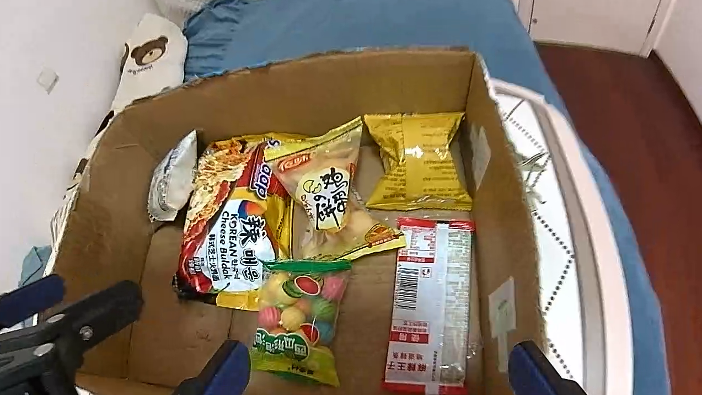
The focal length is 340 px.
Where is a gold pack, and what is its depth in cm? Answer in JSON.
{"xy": [419, 161], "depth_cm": 25.0}
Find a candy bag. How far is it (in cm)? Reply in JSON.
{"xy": [300, 321], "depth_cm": 22.7}
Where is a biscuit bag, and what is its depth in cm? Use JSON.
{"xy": [325, 194], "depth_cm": 24.4}
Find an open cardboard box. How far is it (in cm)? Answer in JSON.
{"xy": [110, 183], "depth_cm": 24.7}
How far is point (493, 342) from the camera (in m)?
0.203
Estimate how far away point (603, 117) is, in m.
1.214
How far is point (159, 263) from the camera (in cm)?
28.7
